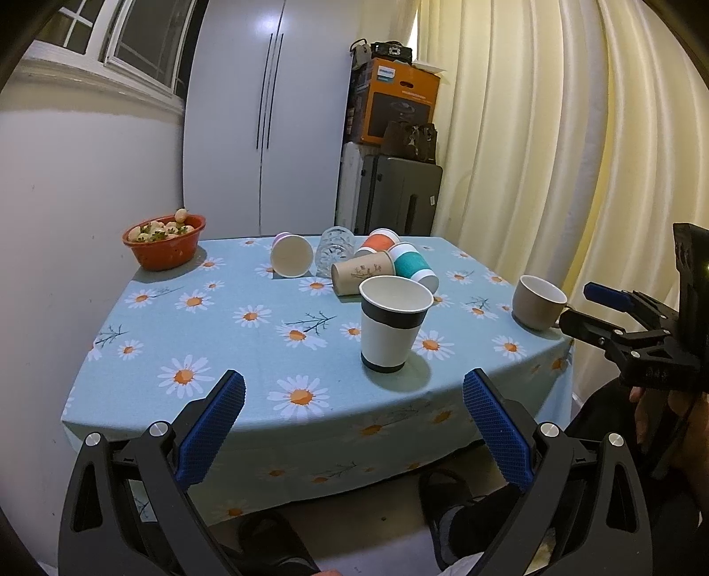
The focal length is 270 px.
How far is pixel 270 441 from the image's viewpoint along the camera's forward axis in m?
0.229

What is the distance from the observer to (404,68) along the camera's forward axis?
1139 millimetres

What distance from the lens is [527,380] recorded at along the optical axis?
373mm

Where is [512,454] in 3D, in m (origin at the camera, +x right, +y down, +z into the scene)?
(0.047, 0.048, 0.063)

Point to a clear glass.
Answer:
[335, 250]

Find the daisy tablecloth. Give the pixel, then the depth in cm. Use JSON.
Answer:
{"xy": [199, 336], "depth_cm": 30.7}

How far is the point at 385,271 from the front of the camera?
1.377 feet

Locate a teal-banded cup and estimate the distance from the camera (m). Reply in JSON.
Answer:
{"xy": [414, 265], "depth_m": 0.437}

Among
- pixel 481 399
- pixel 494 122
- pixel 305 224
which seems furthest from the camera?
pixel 305 224

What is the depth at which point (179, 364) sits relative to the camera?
261 mm

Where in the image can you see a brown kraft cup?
(361, 275)

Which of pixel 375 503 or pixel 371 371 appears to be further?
pixel 375 503

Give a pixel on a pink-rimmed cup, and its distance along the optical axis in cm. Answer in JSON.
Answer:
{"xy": [292, 259], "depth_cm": 46.0}

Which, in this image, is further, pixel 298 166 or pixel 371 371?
pixel 298 166

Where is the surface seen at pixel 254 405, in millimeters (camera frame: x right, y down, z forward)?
(-98, 105, 237)

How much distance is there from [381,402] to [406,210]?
4.227ft

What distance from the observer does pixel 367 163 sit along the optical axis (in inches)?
55.16

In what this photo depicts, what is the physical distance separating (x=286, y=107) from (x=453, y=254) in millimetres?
1394

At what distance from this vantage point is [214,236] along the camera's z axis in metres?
1.597

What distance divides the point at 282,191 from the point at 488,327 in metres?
1.563

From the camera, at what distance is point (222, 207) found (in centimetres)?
152.1

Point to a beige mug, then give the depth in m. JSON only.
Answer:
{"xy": [536, 301], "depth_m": 0.380}

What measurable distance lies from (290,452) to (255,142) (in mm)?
1674
